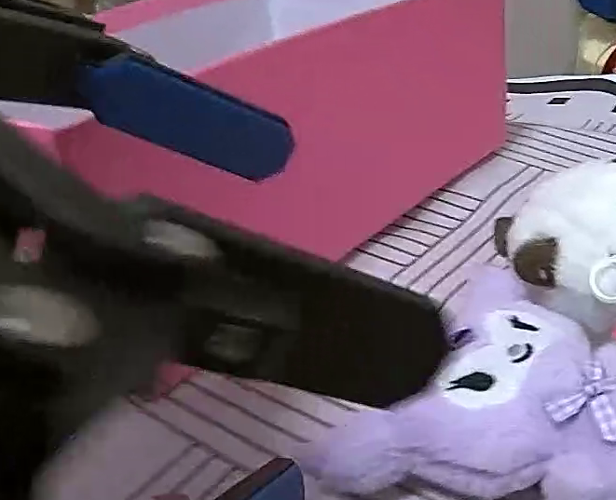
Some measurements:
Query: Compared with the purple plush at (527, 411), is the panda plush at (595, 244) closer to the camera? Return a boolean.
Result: false
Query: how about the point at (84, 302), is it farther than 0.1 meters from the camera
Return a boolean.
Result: false
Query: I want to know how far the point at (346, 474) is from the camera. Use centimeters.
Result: 19.6 centimeters
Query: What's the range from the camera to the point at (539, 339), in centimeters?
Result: 20.4 centimeters
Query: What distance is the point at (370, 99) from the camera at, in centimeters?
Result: 31.3 centimeters
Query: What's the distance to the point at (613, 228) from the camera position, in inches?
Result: 8.9 inches
